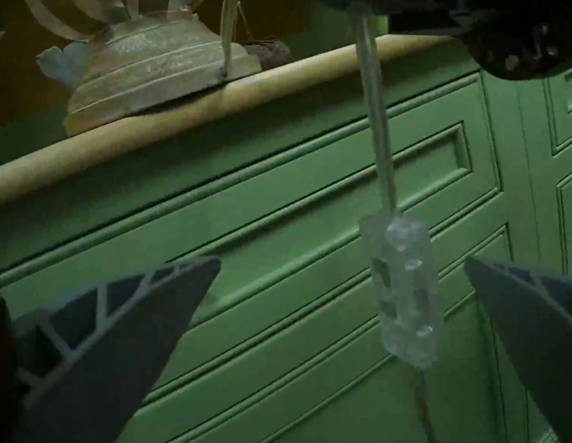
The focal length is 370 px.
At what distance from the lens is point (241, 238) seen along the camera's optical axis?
28.4 centimetres

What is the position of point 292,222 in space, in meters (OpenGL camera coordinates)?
(0.004, -0.002, -0.295)

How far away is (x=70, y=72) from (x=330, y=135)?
0.297 meters

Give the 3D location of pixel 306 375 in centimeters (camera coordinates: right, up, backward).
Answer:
(1.6, -13.5, -33.4)

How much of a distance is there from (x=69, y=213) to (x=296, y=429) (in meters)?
0.267

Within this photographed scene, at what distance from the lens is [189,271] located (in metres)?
0.101

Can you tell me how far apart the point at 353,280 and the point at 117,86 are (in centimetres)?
23.5

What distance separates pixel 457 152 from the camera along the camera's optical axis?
0.340 meters

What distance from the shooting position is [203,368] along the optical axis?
0.297 m

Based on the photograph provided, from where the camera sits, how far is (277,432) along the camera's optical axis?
1.111ft

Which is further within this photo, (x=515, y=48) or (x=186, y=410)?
(x=186, y=410)

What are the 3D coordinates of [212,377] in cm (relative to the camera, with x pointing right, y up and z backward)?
(-5.7, -12.1, -30.0)

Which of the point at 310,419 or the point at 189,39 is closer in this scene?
the point at 189,39

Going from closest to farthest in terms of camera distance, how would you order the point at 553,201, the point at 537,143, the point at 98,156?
1. the point at 98,156
2. the point at 537,143
3. the point at 553,201

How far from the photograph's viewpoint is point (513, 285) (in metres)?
0.084

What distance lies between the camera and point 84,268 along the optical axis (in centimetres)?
24.6

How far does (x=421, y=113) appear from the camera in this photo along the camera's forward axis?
308 millimetres

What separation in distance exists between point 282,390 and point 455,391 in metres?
0.238

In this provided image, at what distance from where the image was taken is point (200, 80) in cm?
21.3

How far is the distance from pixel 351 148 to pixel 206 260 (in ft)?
0.685

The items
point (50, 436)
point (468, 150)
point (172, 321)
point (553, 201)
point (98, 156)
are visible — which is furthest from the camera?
point (553, 201)

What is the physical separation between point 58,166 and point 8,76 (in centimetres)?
47.9

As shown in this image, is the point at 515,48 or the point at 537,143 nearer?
the point at 515,48
